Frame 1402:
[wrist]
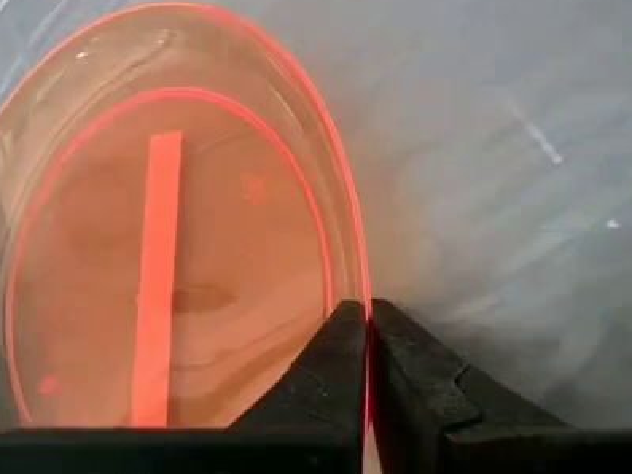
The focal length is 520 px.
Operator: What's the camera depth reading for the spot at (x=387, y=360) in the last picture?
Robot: 0.083 m.
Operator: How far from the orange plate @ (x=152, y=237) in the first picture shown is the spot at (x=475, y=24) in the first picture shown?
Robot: 0.101 m.
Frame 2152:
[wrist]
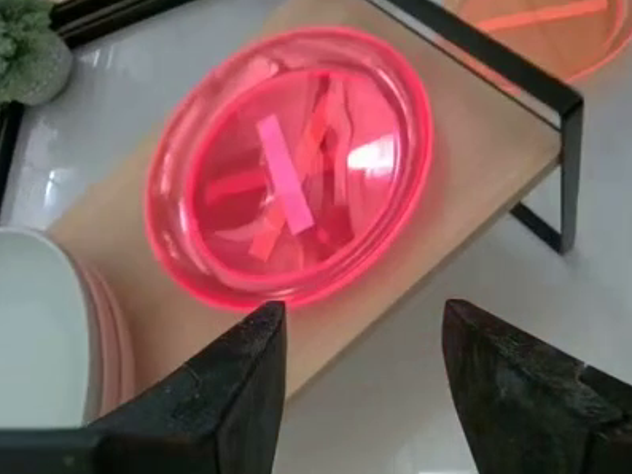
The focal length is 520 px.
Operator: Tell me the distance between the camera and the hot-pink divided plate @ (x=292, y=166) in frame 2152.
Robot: 0.271 m.
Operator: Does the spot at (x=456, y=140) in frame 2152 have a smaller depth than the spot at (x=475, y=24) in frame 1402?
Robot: No.
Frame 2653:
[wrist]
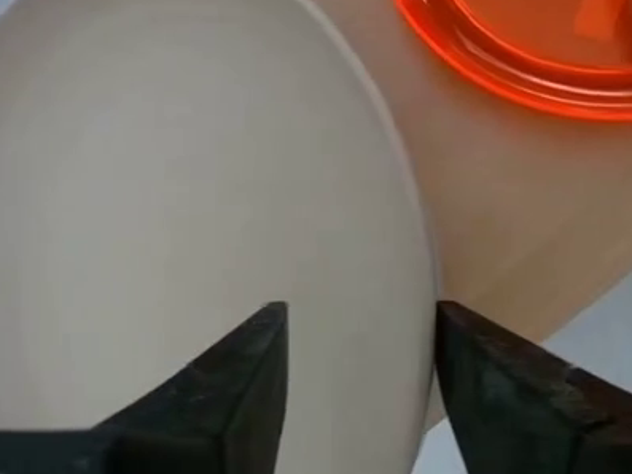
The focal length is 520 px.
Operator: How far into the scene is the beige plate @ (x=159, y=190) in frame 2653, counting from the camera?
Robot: 0.178 m.
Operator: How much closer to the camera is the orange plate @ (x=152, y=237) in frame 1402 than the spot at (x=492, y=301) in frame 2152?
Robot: 0.203 m.
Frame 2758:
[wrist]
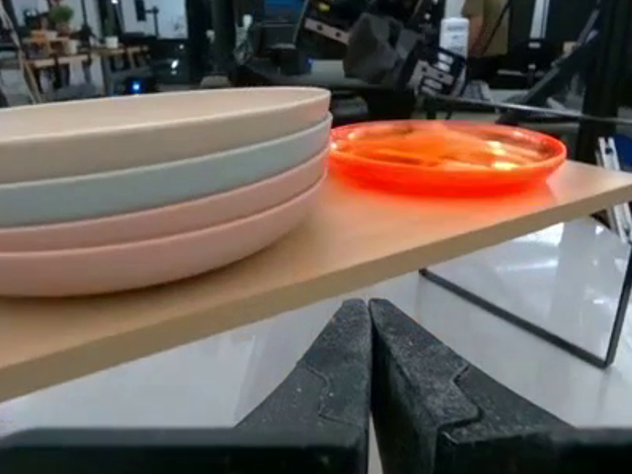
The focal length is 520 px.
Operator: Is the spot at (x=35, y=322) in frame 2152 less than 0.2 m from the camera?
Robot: No.
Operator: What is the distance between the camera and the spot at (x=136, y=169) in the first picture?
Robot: 0.156 m.
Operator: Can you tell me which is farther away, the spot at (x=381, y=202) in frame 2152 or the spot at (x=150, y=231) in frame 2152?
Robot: The spot at (x=150, y=231) in frame 2152.
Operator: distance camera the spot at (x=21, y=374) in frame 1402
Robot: 0.170 m.
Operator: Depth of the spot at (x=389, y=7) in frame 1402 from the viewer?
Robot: 0.120 m.
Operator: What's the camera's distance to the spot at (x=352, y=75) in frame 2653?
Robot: 0.136 m.
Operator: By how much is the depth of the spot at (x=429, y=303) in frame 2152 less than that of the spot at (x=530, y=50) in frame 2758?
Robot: 3.144 m.
